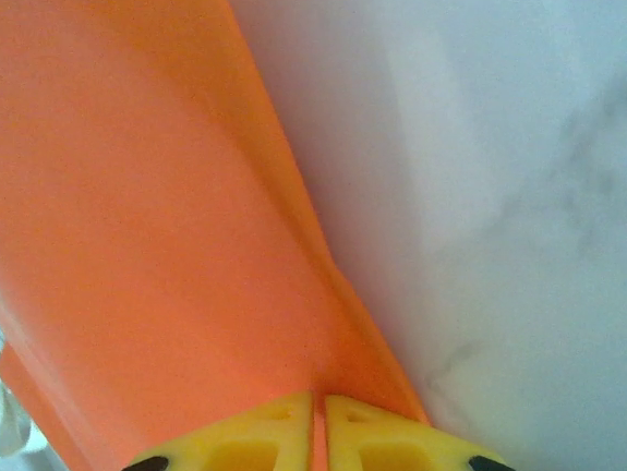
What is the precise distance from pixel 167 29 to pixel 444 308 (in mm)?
69

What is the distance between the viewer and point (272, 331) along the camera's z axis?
9.1cm

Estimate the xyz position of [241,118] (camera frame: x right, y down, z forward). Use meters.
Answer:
(-0.013, -0.021, 0.076)

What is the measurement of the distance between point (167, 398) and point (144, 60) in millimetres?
101

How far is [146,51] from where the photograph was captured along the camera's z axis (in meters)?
0.085

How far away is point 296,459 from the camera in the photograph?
0.208 ft

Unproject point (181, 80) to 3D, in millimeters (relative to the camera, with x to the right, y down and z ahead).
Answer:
(-25, -29, 82)

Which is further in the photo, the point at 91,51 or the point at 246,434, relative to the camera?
the point at 91,51

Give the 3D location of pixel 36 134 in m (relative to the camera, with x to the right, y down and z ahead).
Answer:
(-0.080, -0.029, 0.124)

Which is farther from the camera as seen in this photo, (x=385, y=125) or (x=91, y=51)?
(x=91, y=51)

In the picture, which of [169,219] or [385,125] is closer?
[385,125]

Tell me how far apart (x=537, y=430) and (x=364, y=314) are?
32 millimetres

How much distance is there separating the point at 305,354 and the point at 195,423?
0.063 meters

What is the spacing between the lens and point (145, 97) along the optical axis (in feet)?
0.296

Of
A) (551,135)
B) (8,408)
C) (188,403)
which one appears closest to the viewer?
(551,135)

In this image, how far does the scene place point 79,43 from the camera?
9.7 cm

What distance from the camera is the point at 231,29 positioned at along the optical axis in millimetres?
72

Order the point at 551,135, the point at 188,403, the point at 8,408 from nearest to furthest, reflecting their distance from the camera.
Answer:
the point at 551,135, the point at 188,403, the point at 8,408

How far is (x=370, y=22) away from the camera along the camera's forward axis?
0.061 metres

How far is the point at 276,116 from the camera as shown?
0.246 feet

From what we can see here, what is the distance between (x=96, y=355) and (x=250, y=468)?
0.112 m

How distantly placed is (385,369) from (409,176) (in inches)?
1.37

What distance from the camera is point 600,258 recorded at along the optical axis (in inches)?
2.00
